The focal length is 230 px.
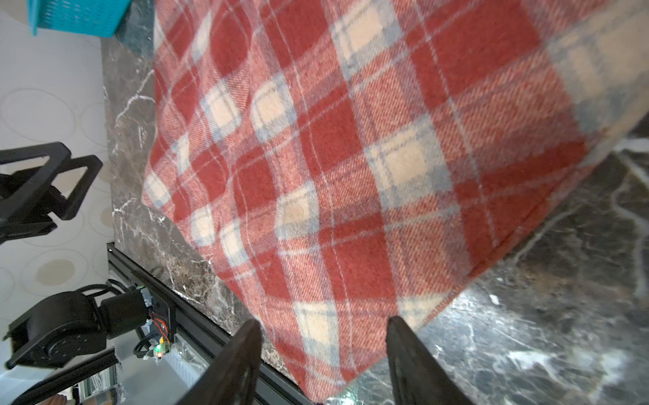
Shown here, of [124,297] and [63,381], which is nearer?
[124,297]

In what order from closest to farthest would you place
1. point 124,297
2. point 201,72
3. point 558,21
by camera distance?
point 558,21 < point 201,72 < point 124,297

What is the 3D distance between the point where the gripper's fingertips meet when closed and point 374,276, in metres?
0.062

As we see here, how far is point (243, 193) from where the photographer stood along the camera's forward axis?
0.219m

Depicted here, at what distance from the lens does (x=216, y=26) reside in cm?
21.5

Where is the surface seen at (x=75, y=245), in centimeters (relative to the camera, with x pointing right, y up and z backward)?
(-61.5, -10.1, -55.7)

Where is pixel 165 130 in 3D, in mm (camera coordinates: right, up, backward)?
(-204, 85, -290)

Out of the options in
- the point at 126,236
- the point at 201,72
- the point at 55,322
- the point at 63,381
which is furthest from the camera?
the point at 63,381

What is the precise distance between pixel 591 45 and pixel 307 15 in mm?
164

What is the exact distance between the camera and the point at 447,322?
140 mm

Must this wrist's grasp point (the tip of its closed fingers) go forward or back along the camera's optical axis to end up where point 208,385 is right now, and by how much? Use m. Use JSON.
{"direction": "back", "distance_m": 0.033}

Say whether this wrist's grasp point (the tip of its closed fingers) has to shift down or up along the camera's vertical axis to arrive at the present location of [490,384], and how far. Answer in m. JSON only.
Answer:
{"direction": "down", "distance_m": 0.048}

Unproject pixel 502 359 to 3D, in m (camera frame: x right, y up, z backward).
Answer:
(0.098, -0.082, -0.125)

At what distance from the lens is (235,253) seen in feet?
0.745

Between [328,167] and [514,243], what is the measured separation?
0.112m

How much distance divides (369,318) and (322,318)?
0.040 metres

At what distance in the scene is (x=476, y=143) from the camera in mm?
113

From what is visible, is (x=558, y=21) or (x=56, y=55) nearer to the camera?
(x=558, y=21)

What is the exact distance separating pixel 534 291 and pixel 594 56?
101 millimetres

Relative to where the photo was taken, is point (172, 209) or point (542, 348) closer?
point (542, 348)

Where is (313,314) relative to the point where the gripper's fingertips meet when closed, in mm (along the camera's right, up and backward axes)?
(-8, -32, -82)

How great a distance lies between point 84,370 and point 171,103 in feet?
2.458

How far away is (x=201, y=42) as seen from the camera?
0.805 feet

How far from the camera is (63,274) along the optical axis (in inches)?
21.53

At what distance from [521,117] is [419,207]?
59mm

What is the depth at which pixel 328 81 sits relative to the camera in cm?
16.6

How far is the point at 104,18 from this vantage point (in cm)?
40.3
